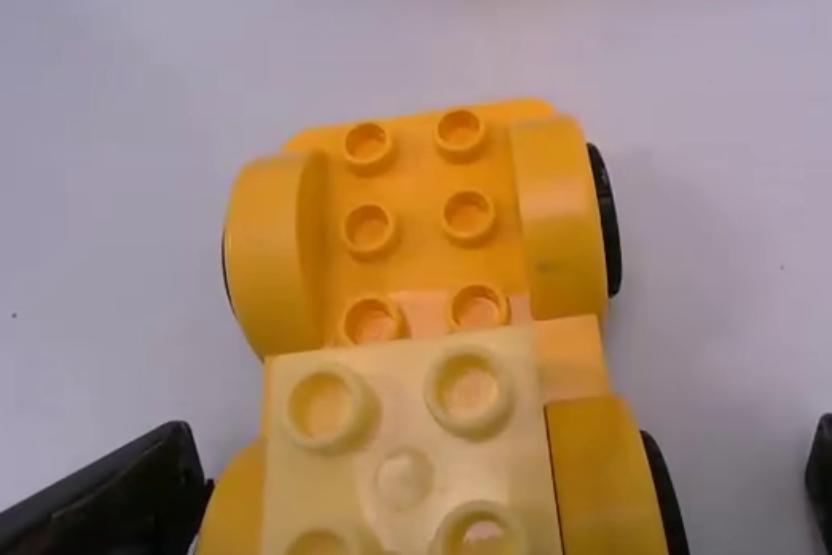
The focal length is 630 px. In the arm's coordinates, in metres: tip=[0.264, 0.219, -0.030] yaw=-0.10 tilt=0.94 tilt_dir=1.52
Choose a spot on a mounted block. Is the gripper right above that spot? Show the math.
Mounted block: pixel (402, 476)
Where the gripper would land: (505, 455)
Offset right in the image ≈ -0.008 m
Offset up in the image ≈ -0.006 m
Image right, in the arm's axes = (cos(yaw), sin(yaw)) = (cos(-0.10), sin(-0.10)) = (0.995, -0.100)
Image up, in the arm's axes = (-sin(yaw), cos(yaw)) = (0.100, 0.995)
Move = offset right × image right + offset up × image up = -0.008 × (0.995, -0.100) + (-0.006) × (0.100, 0.995) = (-0.009, -0.005) m
Target = tip + move = (0.264, 0.219) + (-0.009, -0.005) = (0.255, 0.214) m
Distance to move = √((-0.009)² + (-0.005)²) = 0.010 m
Lined up (within 0.02 m)? 0.010 < 0.02, so yes
